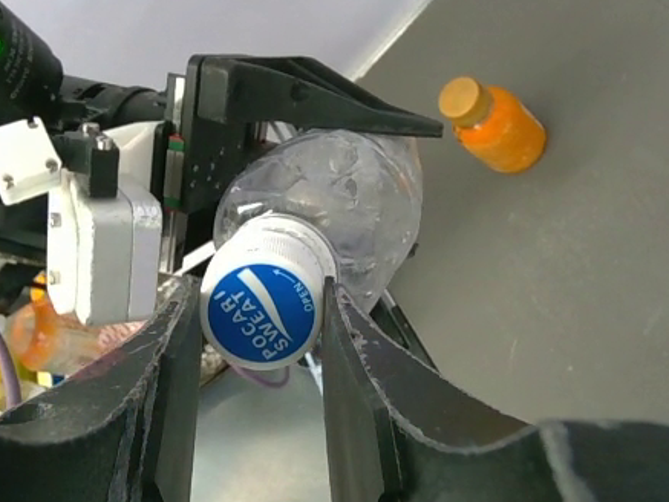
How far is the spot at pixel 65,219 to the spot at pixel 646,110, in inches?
My estimate is 20.5 inches.
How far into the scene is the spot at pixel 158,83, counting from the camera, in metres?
I'd estimate 0.743 metres.
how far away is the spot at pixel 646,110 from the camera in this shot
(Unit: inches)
Its depth is about 21.3 inches.
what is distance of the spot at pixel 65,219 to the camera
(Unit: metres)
I'd estimate 0.178 metres.
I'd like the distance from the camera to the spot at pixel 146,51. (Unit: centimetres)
About 70.4 centimetres.
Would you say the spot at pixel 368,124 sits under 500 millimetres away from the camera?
yes
